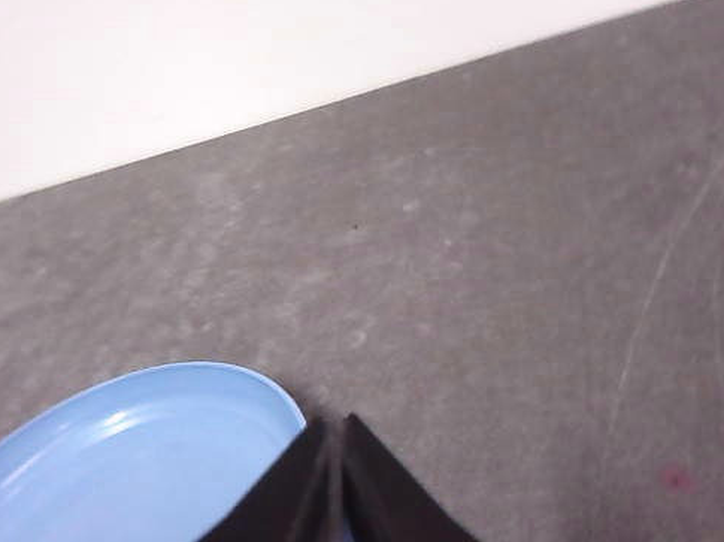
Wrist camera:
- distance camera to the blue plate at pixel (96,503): 31.3 cm.
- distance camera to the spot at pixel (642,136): 45.1 cm.
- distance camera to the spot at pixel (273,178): 59.2 cm.
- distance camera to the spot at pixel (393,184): 50.8 cm.
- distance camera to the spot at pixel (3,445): 32.9 cm.
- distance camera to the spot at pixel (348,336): 36.5 cm.
